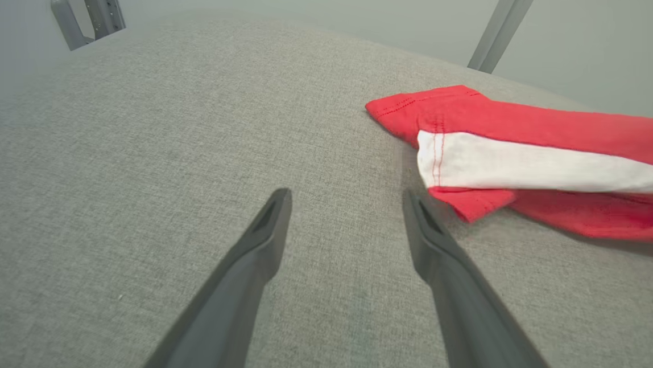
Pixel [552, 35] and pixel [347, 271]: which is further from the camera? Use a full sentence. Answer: Given pixel [552, 35] and pixel [347, 271], the farther one from the lens is pixel [552, 35].
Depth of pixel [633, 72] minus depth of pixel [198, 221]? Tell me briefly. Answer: The extra depth of pixel [633, 72] over pixel [198, 221] is 0.437 meters.
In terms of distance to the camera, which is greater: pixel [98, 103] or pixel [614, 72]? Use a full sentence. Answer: When pixel [98, 103] and pixel [614, 72] are compared by camera distance, the farther is pixel [614, 72].
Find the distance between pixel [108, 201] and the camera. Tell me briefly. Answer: The image puts pixel [108, 201] at a depth of 0.159 meters.
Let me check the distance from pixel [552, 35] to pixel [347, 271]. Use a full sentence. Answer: Measured in 3D, the distance from pixel [552, 35] to pixel [347, 271] is 0.778 meters.
